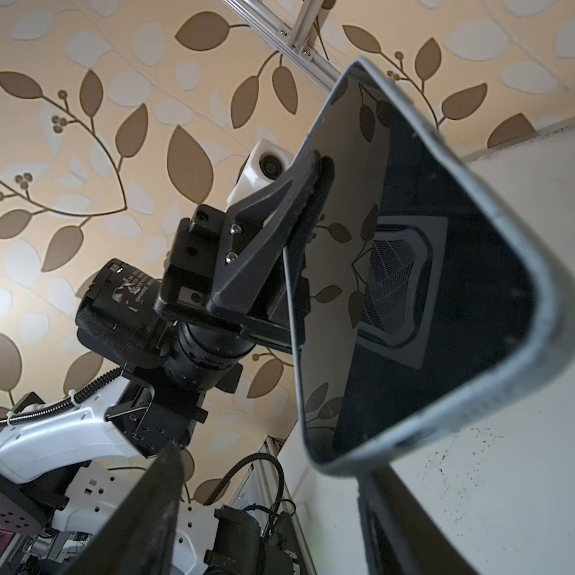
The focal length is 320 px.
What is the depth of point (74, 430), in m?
0.326
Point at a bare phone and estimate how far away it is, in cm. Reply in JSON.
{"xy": [424, 250], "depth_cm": 7.6}
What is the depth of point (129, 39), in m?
0.658
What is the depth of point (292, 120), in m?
0.733
